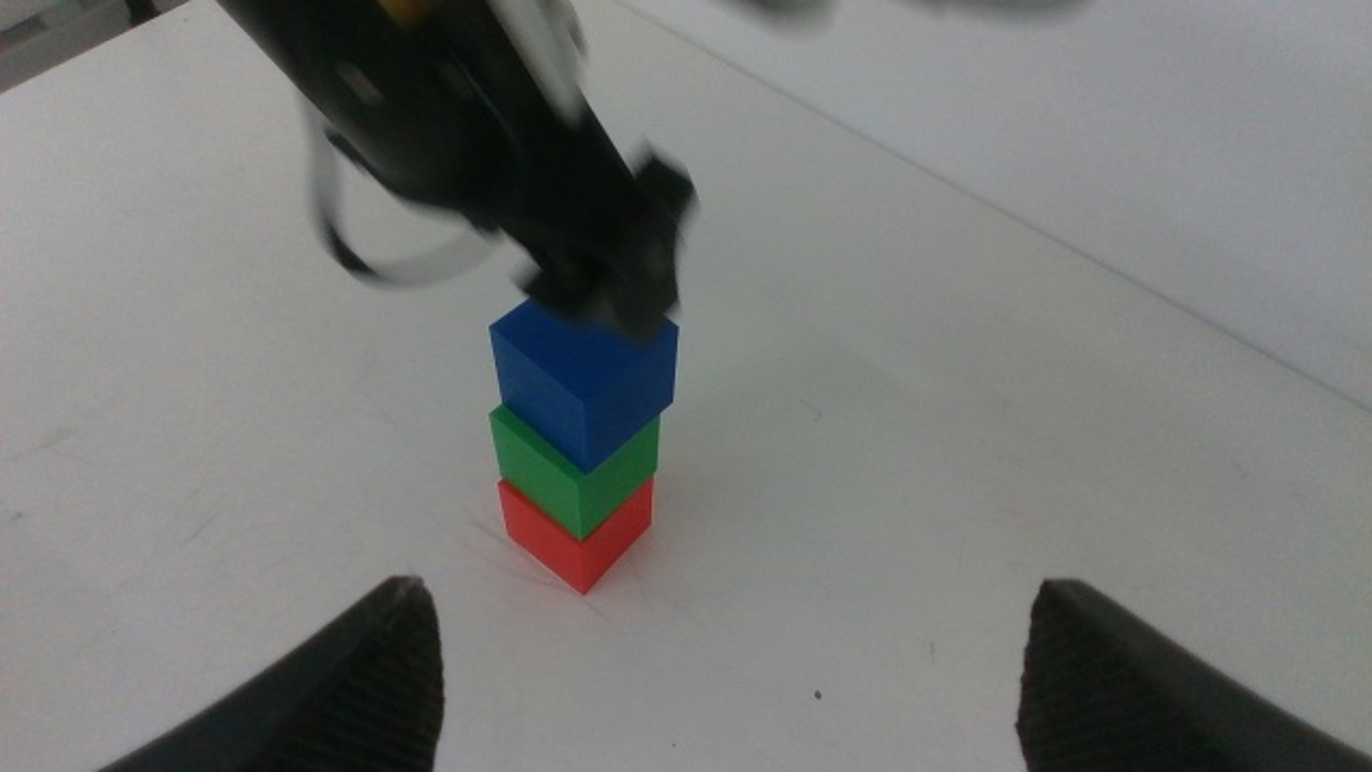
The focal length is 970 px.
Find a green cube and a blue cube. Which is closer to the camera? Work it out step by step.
Green cube: at (573, 494), depth ≈ 38.7 cm
Blue cube: at (588, 382), depth ≈ 34.3 cm
Compare the depths: 34.3 < 38.7
Answer: blue cube
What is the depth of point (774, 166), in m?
0.63
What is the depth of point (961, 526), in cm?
50.1
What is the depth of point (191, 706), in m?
0.42
